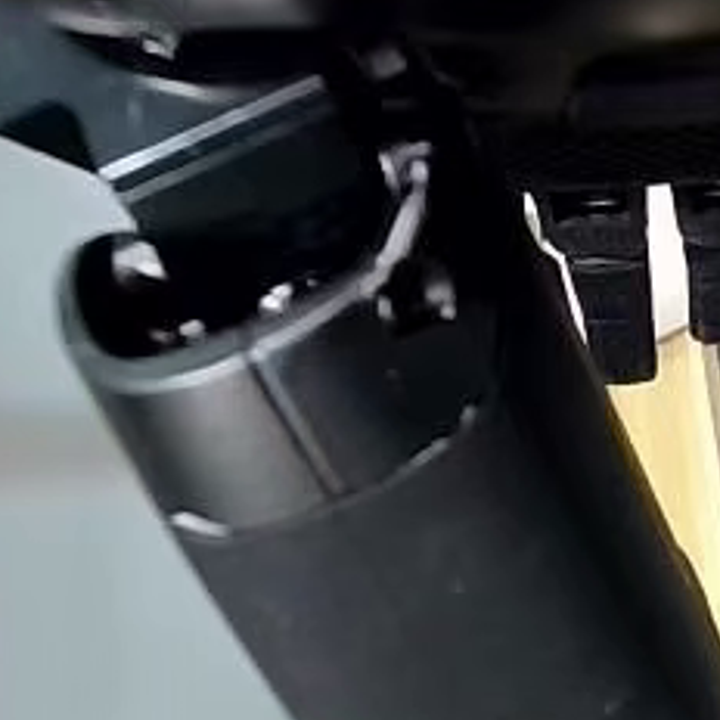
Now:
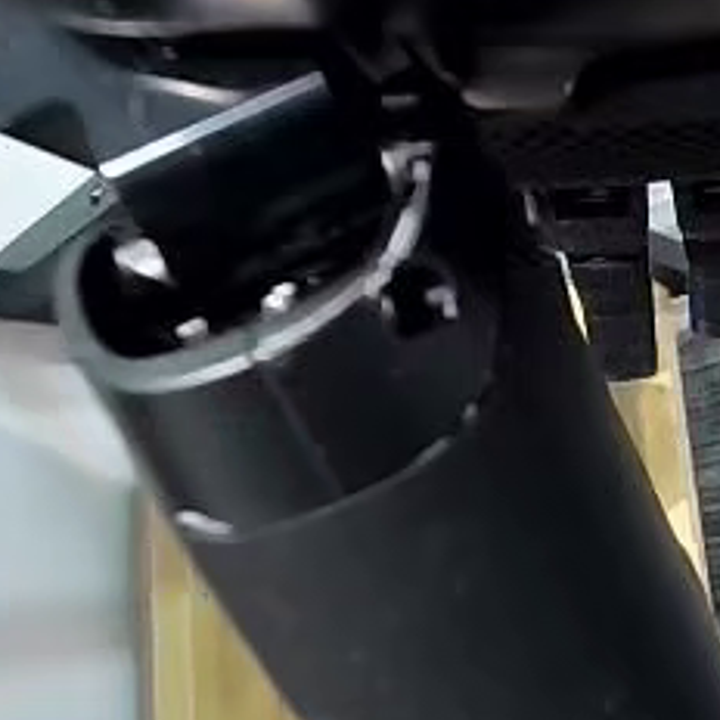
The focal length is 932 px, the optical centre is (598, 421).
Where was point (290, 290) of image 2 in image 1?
on the gripper
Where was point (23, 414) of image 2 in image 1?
hidden
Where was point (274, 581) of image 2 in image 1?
on the gripper
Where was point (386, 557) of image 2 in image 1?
on the gripper
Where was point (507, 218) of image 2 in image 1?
on the gripper
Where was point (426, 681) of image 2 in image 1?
on the gripper
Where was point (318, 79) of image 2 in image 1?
on the gripper
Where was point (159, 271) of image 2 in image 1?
on the gripper
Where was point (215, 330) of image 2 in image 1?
on the gripper
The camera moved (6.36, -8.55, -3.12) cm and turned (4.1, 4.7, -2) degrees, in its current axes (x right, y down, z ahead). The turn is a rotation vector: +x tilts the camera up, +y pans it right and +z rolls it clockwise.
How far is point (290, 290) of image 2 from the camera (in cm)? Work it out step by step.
Match in image 1: it moves with the camera, so can't triangulate
Estimated depth ≈ 6.0 cm
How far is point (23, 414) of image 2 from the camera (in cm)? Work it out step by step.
Match in image 1: hidden, so can't triangulate
Estimated depth ≈ 57.7 cm
